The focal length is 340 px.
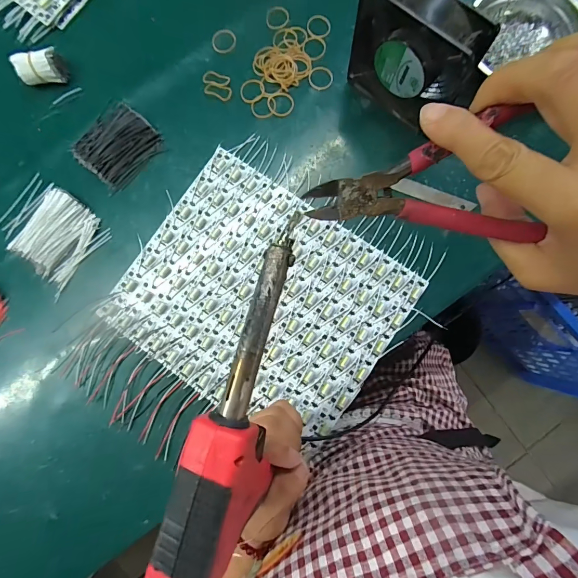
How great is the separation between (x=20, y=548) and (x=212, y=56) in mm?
607

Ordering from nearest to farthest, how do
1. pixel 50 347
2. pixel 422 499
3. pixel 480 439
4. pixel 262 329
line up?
pixel 262 329, pixel 422 499, pixel 50 347, pixel 480 439

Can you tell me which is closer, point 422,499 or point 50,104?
point 422,499

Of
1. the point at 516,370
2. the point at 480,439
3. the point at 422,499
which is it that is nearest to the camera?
the point at 422,499

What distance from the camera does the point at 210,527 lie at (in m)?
0.147

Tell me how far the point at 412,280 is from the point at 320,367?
0.459 feet

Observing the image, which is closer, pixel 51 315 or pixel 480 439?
pixel 51 315

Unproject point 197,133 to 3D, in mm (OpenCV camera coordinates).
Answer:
(-112, -190, 416)

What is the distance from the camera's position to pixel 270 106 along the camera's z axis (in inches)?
16.10

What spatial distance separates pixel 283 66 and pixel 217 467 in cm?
43.5

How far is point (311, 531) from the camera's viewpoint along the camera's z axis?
0.248 meters

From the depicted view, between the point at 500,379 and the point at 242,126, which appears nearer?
the point at 242,126

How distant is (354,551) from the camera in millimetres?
219

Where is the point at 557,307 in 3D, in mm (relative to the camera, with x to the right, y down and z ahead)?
(520, 37, 657)

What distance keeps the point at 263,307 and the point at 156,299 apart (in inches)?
10.59

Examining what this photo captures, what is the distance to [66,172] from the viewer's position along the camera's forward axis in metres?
0.416

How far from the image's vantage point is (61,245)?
401 millimetres

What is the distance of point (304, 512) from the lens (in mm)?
282

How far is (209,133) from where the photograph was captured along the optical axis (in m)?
0.415

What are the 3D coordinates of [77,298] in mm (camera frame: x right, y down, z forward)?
(-248, 11, 398)

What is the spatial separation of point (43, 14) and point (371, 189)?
0.518 meters

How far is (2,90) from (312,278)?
44.9cm

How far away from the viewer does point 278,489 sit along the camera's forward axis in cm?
23.5
